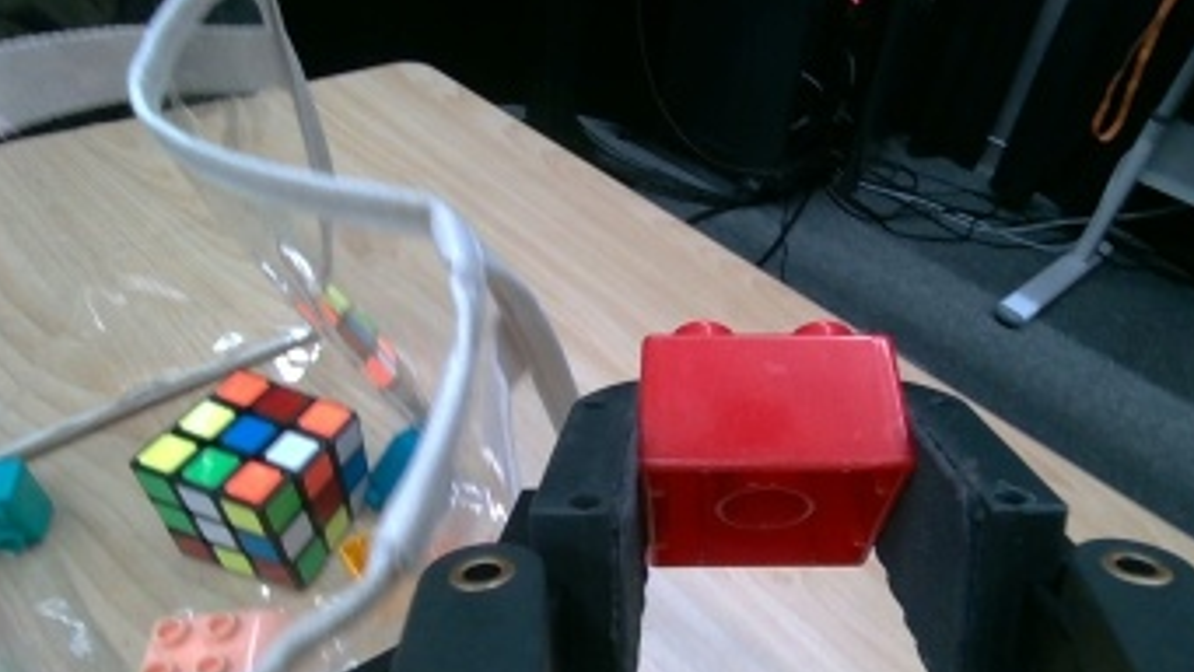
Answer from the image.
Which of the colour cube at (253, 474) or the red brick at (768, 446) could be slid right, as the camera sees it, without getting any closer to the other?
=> The red brick.
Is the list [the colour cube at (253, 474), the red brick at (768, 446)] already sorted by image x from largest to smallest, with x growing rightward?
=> No.
